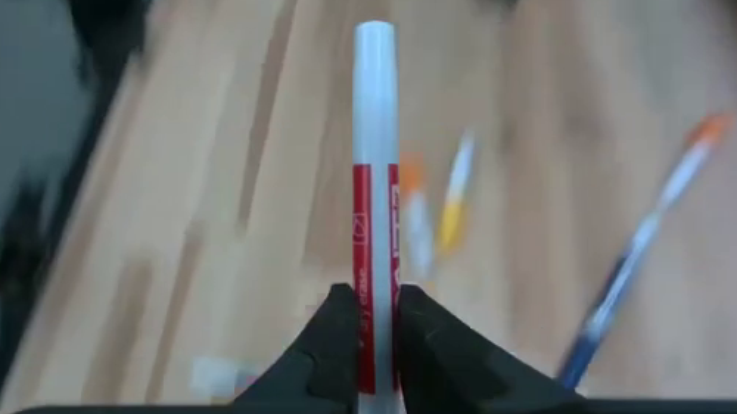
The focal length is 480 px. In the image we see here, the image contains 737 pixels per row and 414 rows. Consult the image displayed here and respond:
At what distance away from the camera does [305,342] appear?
0.246 ft

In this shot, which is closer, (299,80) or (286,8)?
(299,80)

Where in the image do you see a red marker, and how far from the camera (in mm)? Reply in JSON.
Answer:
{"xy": [372, 217], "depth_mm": 98}

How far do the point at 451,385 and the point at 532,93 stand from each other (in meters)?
0.35

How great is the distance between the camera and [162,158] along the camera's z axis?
14.50 inches

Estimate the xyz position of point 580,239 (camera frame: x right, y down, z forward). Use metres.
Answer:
(0.138, 0.021, 0.324)

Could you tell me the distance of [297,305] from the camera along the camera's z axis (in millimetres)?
309

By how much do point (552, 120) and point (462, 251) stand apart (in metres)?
0.13

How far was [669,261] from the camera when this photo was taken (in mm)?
315

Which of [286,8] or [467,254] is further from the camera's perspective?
[286,8]

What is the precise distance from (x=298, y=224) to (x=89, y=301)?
15.5 centimetres

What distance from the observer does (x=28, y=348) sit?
0.985 feet

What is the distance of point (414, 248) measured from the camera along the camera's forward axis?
32.1 centimetres

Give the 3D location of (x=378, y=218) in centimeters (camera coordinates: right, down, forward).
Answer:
(0.2, 0.2, 9.8)

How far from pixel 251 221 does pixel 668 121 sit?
31.1 centimetres

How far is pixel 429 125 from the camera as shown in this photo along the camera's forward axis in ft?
1.22

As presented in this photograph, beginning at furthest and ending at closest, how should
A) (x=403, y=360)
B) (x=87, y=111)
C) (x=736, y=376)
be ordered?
(x=87, y=111)
(x=736, y=376)
(x=403, y=360)

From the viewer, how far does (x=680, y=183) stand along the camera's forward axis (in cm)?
33.9
